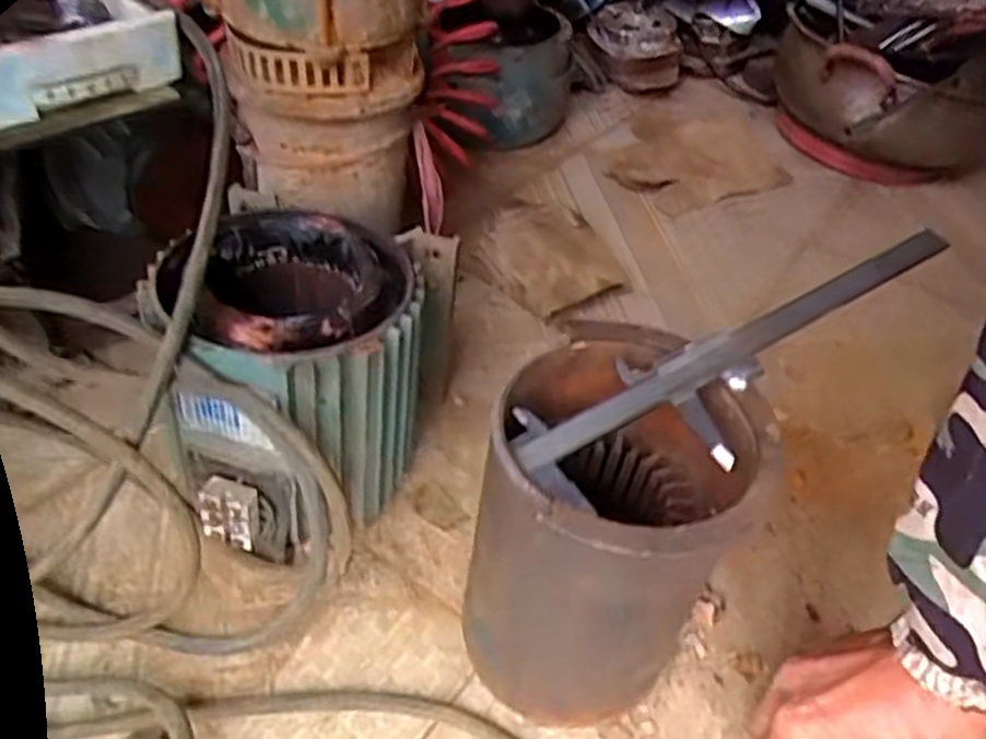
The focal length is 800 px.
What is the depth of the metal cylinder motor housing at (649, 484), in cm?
43.2
